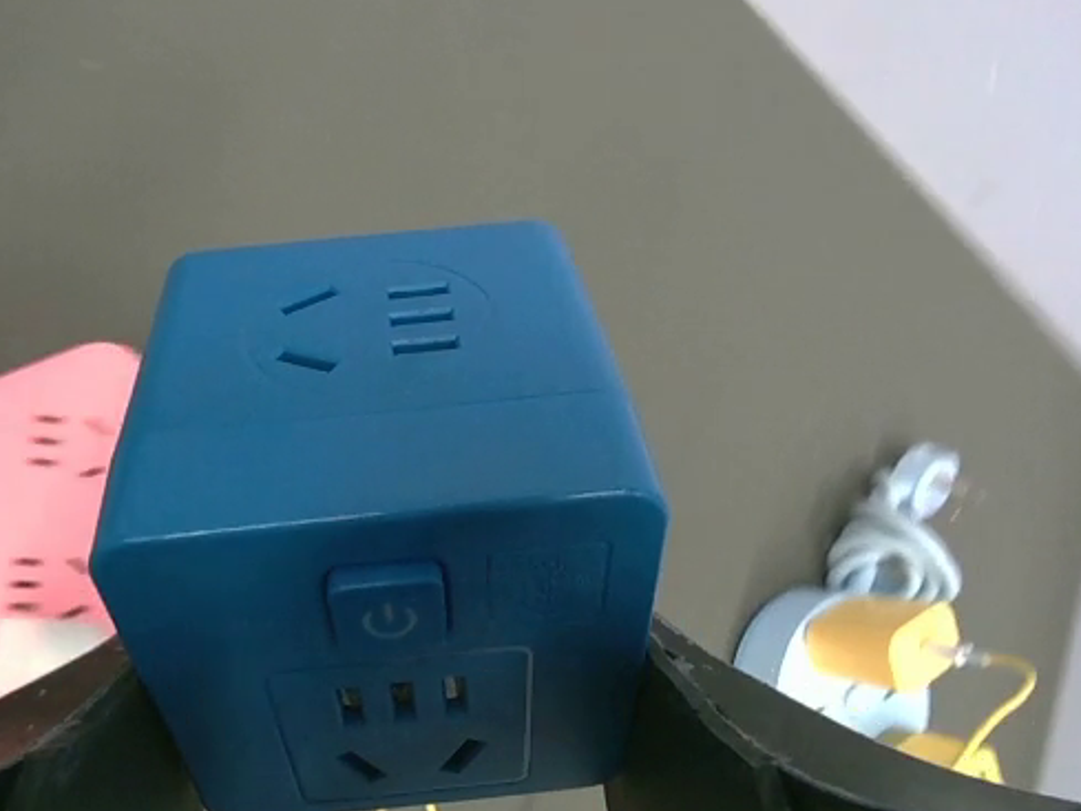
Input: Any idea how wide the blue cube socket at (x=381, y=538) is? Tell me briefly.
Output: Something like 0.056m.
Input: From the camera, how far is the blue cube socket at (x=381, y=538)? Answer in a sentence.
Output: It's about 0.085m away.
